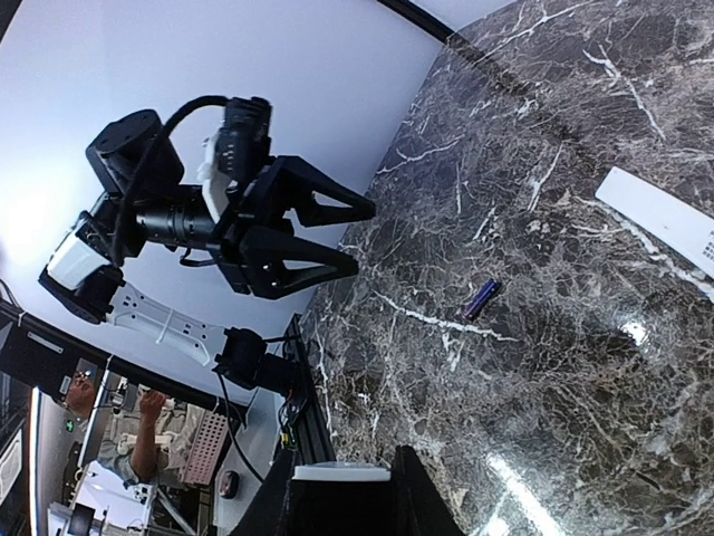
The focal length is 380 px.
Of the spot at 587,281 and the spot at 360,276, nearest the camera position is the spot at 587,281.
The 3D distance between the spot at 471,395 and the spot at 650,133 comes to 0.246 meters.
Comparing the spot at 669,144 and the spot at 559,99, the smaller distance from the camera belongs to the spot at 669,144.
